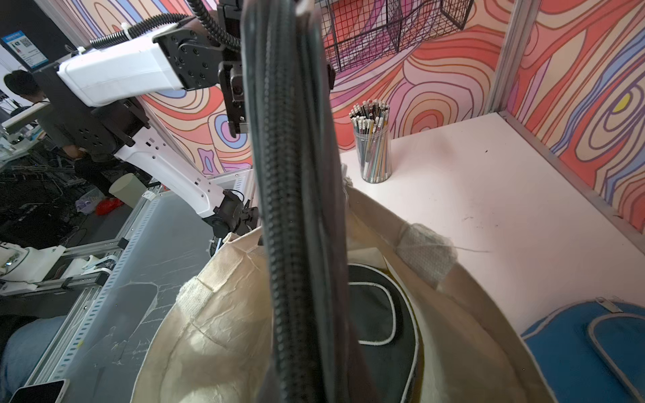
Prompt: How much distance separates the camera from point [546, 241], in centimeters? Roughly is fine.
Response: 41 centimeters

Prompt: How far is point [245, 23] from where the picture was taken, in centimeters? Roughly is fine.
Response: 6 centimeters

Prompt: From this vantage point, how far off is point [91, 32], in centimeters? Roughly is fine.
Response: 56 centimeters

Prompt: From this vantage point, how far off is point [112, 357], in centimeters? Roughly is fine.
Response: 52 centimeters

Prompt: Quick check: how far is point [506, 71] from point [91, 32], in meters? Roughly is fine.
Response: 1.07 meters

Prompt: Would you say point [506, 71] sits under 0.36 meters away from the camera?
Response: No

